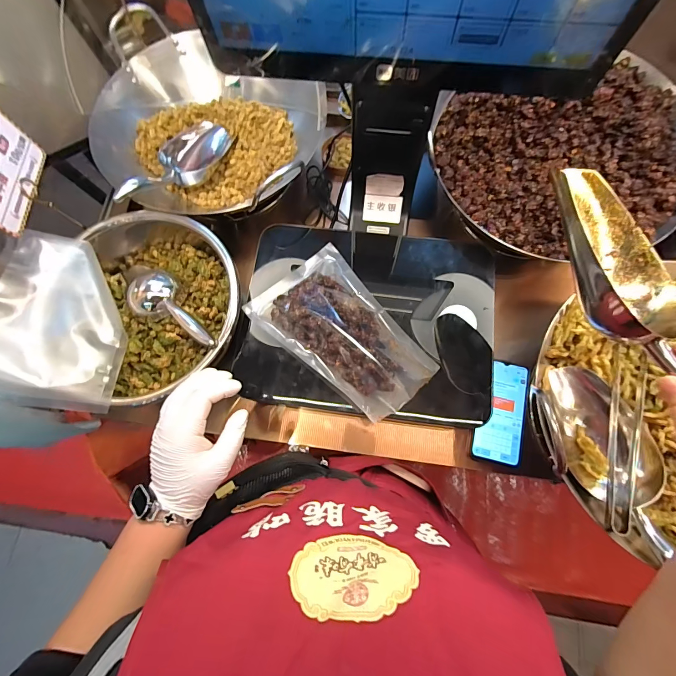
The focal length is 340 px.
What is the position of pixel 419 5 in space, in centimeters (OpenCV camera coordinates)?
(6.3, -25.6, 26.1)

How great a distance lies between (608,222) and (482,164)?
0.841 ft

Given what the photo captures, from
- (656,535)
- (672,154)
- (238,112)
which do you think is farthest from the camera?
(238,112)

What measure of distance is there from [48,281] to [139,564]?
0.376 meters

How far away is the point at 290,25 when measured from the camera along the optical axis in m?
0.516

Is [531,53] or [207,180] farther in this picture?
[207,180]

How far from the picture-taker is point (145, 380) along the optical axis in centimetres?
48.5

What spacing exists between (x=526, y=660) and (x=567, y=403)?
34.2 centimetres

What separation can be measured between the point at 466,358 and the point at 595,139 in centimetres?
36.9

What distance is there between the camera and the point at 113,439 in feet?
2.167

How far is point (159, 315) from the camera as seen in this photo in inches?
19.78

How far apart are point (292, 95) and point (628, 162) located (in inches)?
19.79

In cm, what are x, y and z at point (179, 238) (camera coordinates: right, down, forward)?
(-26.1, -16.4, 56.5)

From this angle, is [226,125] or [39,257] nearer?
[39,257]

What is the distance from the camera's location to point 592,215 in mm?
321

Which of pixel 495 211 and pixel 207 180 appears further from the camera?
pixel 207 180

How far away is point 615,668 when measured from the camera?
0.903 ft

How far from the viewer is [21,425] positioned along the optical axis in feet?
1.483

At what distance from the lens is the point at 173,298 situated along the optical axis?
50.2cm

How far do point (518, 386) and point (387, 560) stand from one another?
1.259ft

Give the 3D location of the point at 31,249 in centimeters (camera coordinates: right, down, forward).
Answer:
(-40.2, -11.6, 45.3)

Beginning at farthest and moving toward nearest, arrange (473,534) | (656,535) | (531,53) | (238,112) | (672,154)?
(473,534)
(238,112)
(672,154)
(656,535)
(531,53)

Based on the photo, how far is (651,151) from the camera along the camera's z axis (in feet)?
1.515
